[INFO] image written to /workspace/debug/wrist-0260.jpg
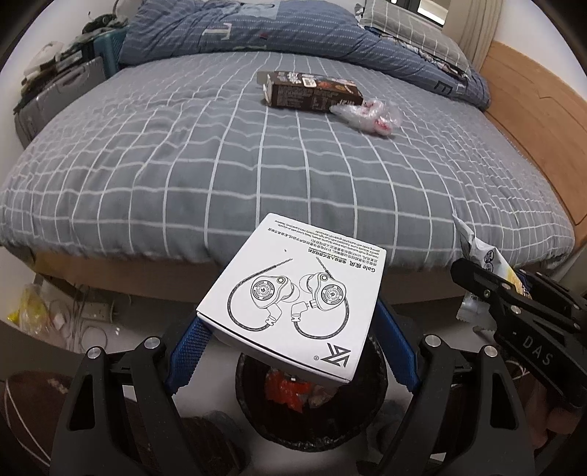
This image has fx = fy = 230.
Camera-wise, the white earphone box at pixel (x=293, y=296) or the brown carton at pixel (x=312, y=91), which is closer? The white earphone box.
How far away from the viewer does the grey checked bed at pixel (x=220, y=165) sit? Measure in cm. 21.5 centimeters.
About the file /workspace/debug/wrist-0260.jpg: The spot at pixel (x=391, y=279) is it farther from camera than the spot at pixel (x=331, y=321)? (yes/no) Yes.
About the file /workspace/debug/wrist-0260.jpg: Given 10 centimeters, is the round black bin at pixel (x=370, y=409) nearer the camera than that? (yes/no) No.
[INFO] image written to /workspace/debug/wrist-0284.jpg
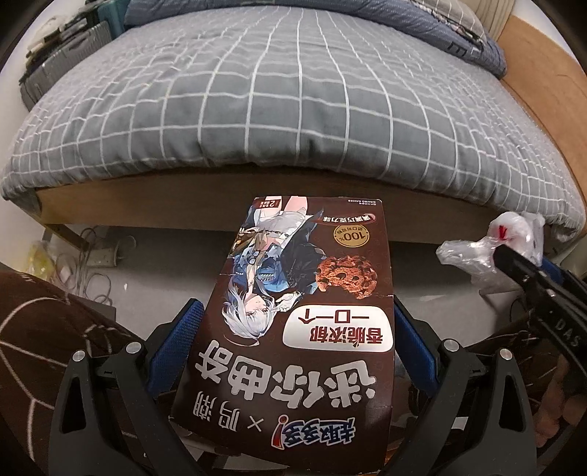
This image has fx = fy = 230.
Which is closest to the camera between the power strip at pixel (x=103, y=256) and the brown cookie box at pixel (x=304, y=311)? The brown cookie box.
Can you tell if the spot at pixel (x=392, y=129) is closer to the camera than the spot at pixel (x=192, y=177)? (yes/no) Yes.
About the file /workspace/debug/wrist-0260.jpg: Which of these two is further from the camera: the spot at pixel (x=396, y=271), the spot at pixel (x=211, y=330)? The spot at pixel (x=396, y=271).
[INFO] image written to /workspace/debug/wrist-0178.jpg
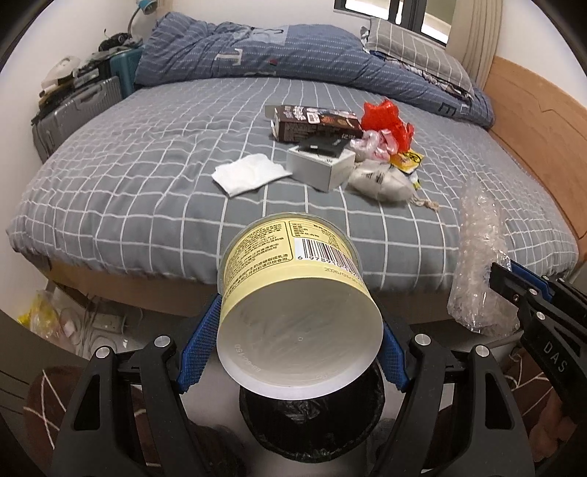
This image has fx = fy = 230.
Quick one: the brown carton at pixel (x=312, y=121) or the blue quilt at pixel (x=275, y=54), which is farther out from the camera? The blue quilt.
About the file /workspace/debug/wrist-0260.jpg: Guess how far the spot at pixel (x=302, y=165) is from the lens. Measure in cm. 22.8 centimeters.
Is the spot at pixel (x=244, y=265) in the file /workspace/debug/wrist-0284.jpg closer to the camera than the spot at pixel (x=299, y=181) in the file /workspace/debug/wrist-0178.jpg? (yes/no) Yes.
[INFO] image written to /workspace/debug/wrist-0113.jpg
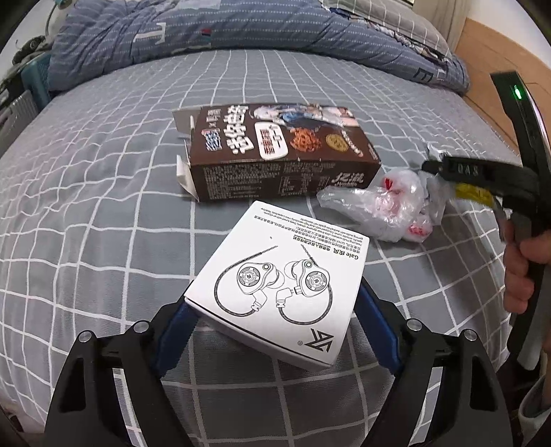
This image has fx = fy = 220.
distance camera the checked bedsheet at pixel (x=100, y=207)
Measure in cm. 15.4 centimeters.
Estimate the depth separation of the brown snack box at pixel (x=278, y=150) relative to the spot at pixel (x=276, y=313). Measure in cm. 6.5 centimeters.
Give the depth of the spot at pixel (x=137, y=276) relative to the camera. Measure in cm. 12.6 centimeters.
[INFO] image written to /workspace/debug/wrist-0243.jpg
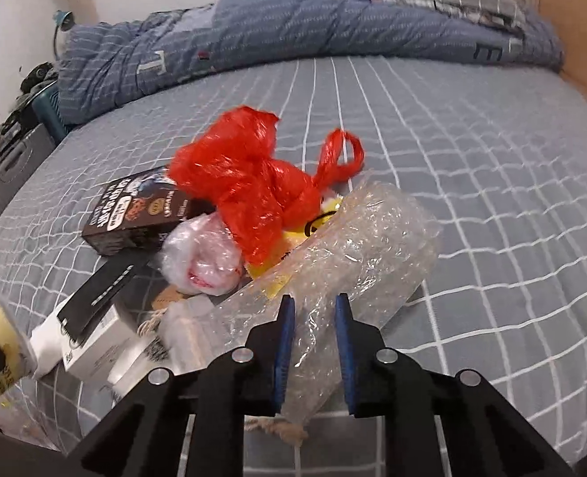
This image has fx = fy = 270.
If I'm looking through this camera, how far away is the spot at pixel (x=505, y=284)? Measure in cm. 17.3 centimeters.
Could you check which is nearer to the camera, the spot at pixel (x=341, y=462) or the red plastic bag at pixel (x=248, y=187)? The spot at pixel (x=341, y=462).
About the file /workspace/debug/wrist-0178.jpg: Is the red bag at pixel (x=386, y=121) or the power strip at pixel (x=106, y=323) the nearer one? The red bag.
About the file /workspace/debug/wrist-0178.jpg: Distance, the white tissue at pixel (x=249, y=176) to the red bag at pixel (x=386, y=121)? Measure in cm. 25.3 centimeters.
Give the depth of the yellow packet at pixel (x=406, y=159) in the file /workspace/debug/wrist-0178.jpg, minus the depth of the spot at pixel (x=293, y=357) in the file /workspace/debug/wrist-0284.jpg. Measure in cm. 29.2 centimeters.
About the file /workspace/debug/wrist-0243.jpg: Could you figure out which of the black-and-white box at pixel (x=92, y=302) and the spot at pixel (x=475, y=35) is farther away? The spot at pixel (x=475, y=35).
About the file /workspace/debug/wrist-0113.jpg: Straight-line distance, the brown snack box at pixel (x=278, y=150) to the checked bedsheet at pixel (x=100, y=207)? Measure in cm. 16.8 centimeters.
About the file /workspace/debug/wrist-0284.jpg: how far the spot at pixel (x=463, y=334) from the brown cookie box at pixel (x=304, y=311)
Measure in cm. 87.5 centimeters.
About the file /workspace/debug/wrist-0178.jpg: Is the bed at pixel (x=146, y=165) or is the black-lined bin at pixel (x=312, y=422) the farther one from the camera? The black-lined bin.
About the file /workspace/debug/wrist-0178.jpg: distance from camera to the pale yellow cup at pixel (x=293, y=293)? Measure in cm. 7.4 centimeters.
